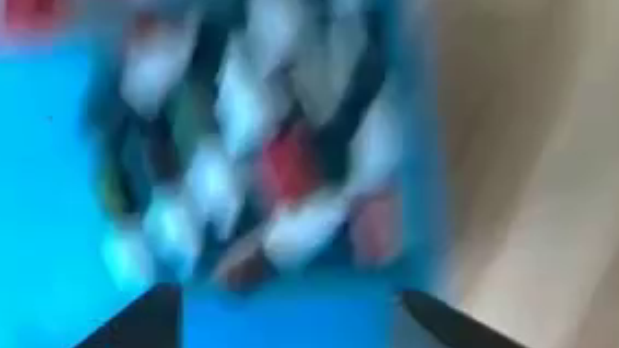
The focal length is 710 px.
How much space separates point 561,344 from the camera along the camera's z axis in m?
0.205

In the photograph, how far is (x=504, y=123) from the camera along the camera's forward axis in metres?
0.201

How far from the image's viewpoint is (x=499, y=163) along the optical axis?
0.664ft

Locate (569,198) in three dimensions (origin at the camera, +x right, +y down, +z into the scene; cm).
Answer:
(6.9, 0.7, 19.9)

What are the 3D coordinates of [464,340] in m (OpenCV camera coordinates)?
(0.019, 0.020, 0.088)

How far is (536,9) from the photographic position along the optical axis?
19.5 centimetres

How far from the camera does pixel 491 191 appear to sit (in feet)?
0.668

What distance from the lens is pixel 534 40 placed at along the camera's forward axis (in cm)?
19.6

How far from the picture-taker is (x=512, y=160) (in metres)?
0.201

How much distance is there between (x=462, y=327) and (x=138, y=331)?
0.041 meters

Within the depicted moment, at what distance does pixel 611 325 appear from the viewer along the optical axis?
201 millimetres

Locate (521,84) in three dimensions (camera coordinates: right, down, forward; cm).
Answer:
(5.6, -2.4, 19.8)

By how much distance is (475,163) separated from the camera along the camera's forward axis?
204 millimetres
